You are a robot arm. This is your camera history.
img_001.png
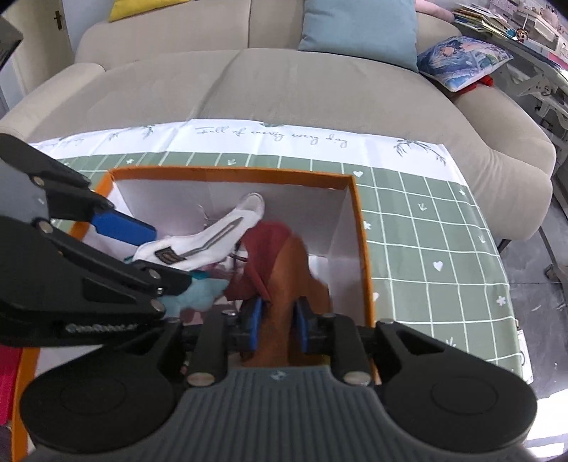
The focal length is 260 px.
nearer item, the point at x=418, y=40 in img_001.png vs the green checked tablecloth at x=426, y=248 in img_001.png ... green checked tablecloth at x=426, y=248 in img_001.png
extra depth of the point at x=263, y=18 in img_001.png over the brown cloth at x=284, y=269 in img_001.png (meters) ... 0.64
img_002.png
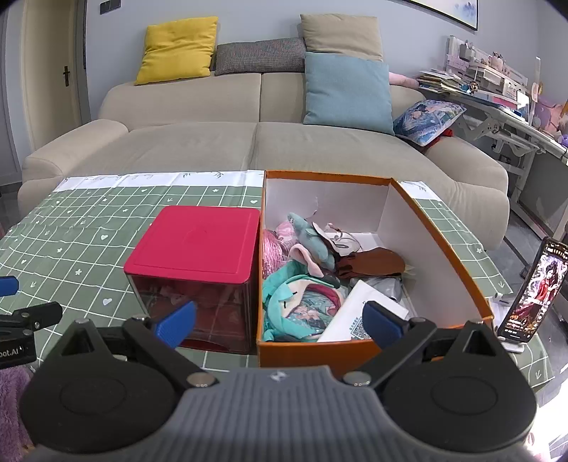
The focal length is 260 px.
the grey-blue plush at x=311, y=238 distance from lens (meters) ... 0.34
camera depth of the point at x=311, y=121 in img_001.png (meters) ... 0.46
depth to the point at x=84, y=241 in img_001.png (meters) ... 0.17
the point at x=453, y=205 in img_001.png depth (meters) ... 0.33
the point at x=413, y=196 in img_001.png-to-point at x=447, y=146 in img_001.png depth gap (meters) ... 0.12
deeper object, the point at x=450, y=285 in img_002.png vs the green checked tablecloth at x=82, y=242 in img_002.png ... green checked tablecloth at x=82, y=242 in img_002.png
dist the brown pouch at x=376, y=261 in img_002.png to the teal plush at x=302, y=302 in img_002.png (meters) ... 0.12
